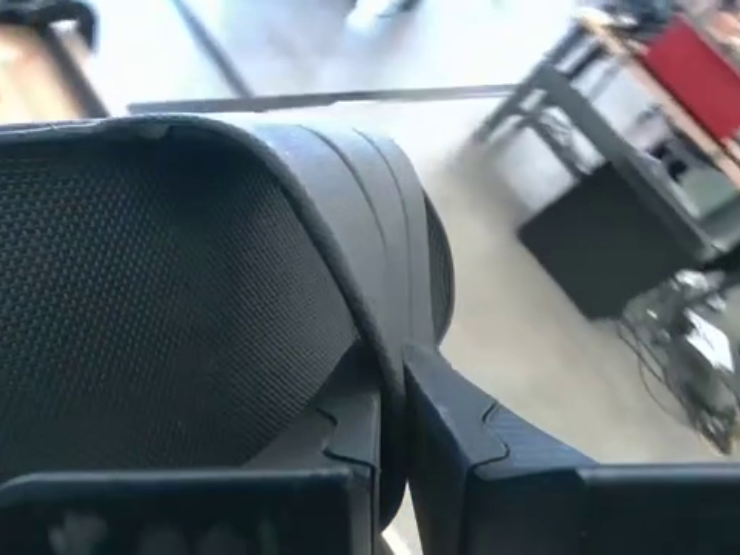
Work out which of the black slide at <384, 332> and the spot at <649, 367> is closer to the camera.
I'd say the black slide at <384, 332>.
